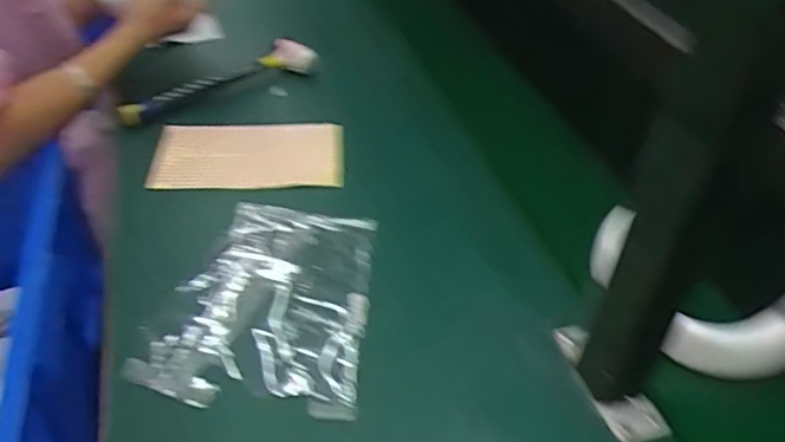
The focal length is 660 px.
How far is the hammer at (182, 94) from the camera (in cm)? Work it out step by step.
Opposite edges: (115, 111), (314, 49)
Actual span across the line of sight ≈ 25.2 cm
Apparent span = sqrt((314 - 115)^2 + (111 - 49)^2) = 208 px
Distance from the camera = focal length * actual span / apparent span = 660 * 25.2 / 208 = 80.0 cm
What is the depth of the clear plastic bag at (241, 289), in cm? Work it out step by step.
Opposite edges: (121, 368), (356, 396)
Actual span across the line of sight ≈ 20.0 cm
Apparent span = sqrt((356 - 121)^2 + (396 - 368)^2) = 237 px
Distance from the camera = focal length * actual span / apparent span = 660 * 20.0 / 237 = 55.7 cm
